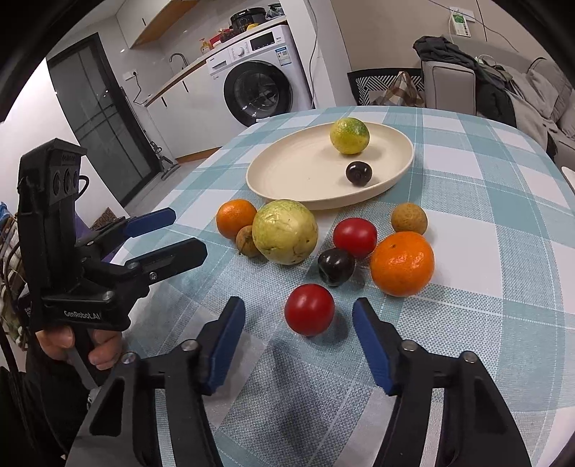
In this image, is the dark plum at (x=358, y=173) narrower than 0.47 in? -> No.
Work out how far the cream plate at (x=288, y=172) is from the camera's viewpoint. -> Approximately 10.5 in.
